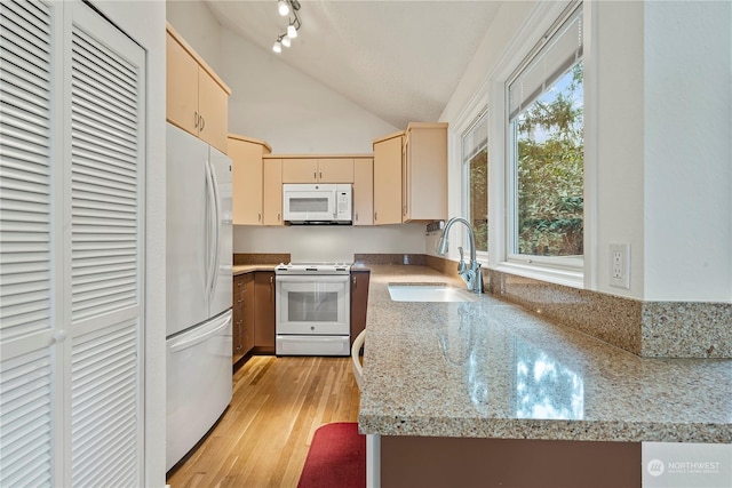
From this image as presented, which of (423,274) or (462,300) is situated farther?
(423,274)

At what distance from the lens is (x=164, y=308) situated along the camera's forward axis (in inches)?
58.1

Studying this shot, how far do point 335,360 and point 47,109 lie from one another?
2875 mm

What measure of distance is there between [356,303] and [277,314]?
0.78m

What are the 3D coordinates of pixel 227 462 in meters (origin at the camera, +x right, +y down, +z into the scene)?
(-0.70, 1.10, 1.76)

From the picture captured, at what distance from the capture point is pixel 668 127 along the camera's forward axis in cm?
77

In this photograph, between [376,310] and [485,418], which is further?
[376,310]

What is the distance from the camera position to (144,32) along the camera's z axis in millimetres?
1323

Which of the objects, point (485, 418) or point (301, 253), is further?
point (301, 253)

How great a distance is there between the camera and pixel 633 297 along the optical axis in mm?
800

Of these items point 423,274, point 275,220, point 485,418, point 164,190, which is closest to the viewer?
point 485,418

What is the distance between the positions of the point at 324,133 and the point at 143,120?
2.91 meters

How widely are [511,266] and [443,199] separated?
4.38 feet

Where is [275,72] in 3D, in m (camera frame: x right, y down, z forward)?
(-1.06, -2.00, 4.07)

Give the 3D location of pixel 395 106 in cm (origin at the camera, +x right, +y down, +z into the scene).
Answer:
(28, -132, 337)

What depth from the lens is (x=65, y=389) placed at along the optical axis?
977mm

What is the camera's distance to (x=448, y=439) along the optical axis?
58cm

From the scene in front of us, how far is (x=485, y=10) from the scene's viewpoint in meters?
1.67

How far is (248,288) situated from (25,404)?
2.48 m

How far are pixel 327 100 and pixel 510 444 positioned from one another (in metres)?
4.09

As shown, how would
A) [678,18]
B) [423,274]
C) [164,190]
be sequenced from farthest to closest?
[423,274] > [164,190] > [678,18]

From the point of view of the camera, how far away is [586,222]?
0.98m

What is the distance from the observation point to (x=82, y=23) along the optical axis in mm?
1021
